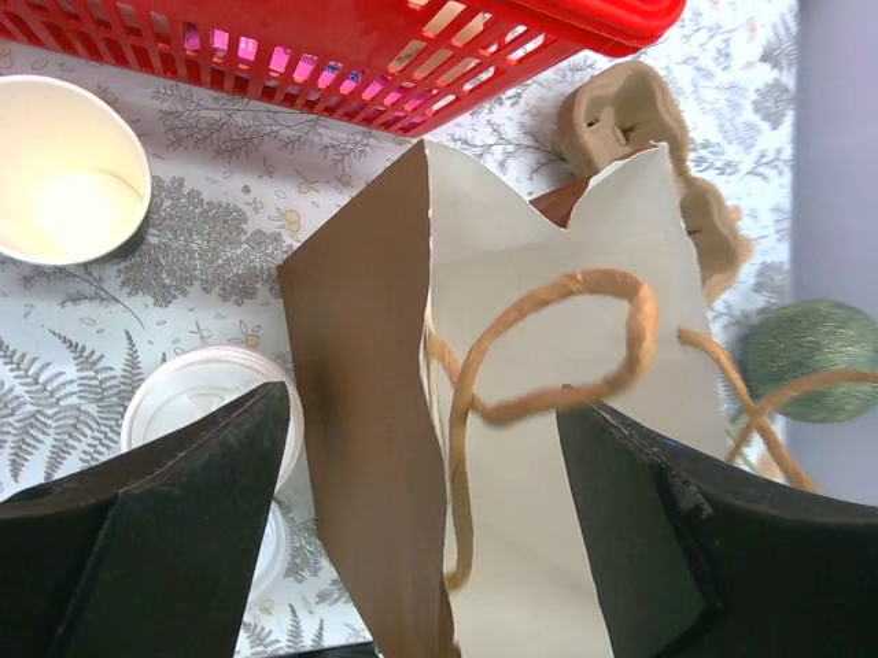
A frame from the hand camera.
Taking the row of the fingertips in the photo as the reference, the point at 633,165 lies above it.
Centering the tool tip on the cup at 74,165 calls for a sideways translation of 22 cm left.
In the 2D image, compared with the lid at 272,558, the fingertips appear higher.
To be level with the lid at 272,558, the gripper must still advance 4 cm.
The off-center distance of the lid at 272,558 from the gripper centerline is 11 cm left.
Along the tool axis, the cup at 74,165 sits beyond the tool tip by 21 cm.
